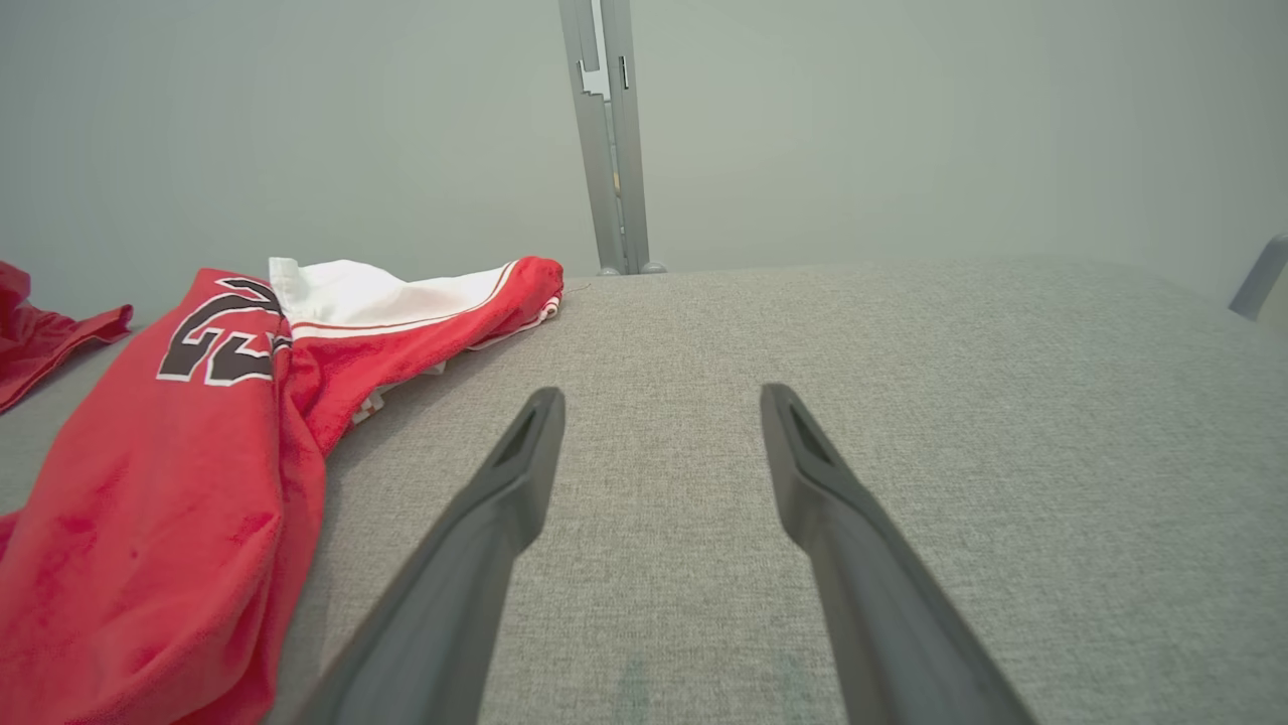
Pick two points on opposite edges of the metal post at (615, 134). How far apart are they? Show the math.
True span ≈ 7.7 cm
Opposite edges: (580, 139), (640, 131)
Span in the image = √((640 − 580)² + (139 − 131)²) = 61 px
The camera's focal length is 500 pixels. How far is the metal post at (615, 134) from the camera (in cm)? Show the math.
Depth = focal length × true span ÷ span in the image = 500 × 7.7 ÷ 61 = 63.1 cm
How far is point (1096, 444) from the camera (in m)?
0.22
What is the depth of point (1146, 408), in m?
0.23
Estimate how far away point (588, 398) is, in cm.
26.4
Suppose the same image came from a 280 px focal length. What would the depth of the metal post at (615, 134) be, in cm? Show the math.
Depth = focal length × true span ÷ span in the image = 280 × 7.7 ÷ 61 = 35.3 cm
